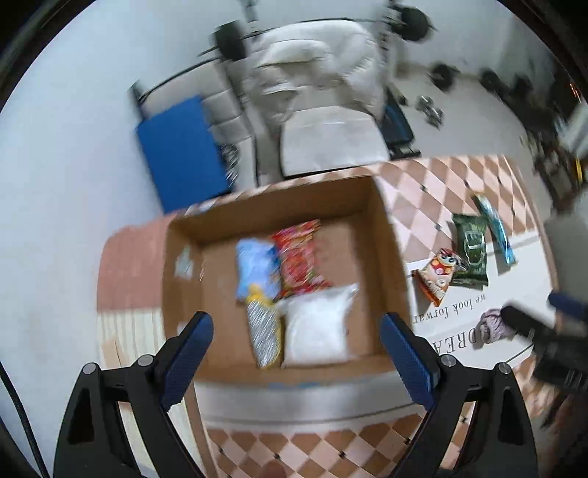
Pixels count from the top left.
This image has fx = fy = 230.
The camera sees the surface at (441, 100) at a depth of 133.2 cm.
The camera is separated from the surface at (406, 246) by 36.5 cm.
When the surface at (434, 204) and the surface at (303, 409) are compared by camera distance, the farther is the surface at (434, 204).
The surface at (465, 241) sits 31.2 cm from the camera.
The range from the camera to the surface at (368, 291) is 34.6 cm.
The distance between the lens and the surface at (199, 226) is 37.3 cm.
